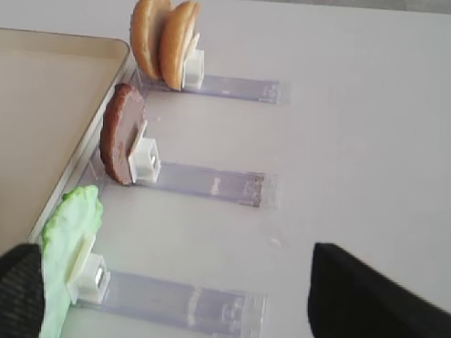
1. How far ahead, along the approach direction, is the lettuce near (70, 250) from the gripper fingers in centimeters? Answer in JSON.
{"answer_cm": 16.3}
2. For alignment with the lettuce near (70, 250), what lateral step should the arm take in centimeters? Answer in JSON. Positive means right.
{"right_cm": -7.2}
